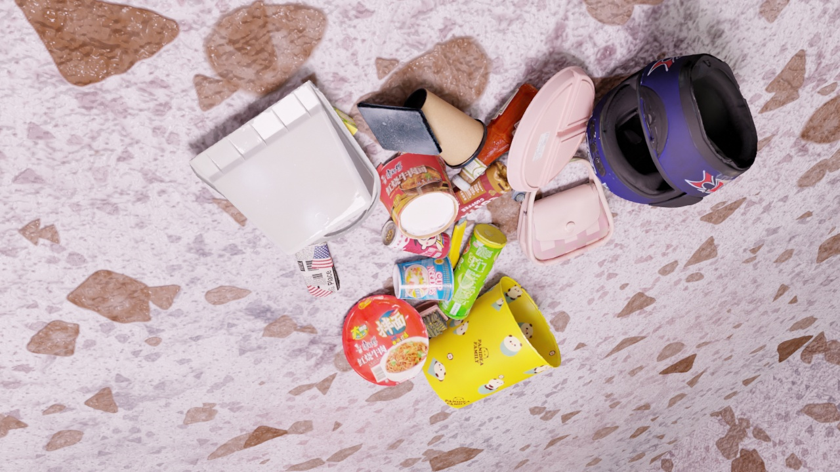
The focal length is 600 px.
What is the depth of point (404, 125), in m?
0.926
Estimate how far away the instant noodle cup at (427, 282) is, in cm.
122.6
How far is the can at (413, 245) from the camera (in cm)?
115.8
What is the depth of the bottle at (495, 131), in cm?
101.7
